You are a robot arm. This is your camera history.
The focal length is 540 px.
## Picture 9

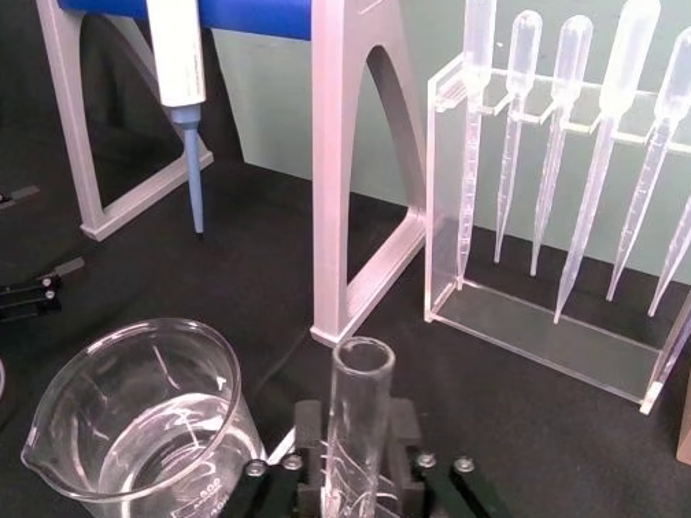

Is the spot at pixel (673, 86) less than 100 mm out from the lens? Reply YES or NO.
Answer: NO
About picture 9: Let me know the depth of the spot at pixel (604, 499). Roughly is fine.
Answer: 306 mm
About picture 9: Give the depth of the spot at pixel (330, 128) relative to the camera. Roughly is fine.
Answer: 309 mm
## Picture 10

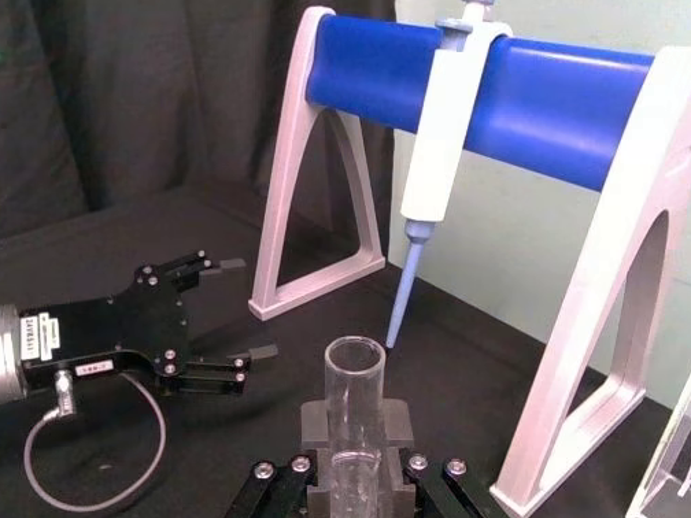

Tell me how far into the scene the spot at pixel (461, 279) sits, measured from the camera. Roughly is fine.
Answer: 951 mm
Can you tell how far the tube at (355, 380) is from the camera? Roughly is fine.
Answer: 141 mm
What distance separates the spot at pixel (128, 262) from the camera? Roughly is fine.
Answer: 610 mm
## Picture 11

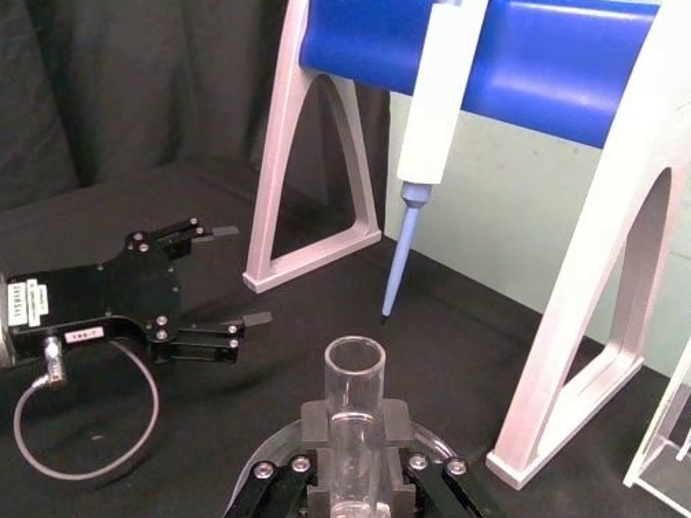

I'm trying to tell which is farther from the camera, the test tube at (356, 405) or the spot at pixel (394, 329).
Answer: the spot at pixel (394, 329)
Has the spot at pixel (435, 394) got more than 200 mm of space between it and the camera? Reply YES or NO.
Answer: YES
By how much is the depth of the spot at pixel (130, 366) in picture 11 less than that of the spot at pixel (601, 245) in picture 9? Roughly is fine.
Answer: 328 mm
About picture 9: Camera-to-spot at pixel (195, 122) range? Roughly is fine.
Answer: 359 mm
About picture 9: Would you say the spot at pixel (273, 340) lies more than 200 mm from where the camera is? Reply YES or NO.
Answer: YES
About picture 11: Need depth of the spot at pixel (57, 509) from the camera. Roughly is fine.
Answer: 319 mm
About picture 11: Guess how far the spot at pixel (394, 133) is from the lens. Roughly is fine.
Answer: 878 mm
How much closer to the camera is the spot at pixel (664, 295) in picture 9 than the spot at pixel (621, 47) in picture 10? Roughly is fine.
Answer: 225 mm
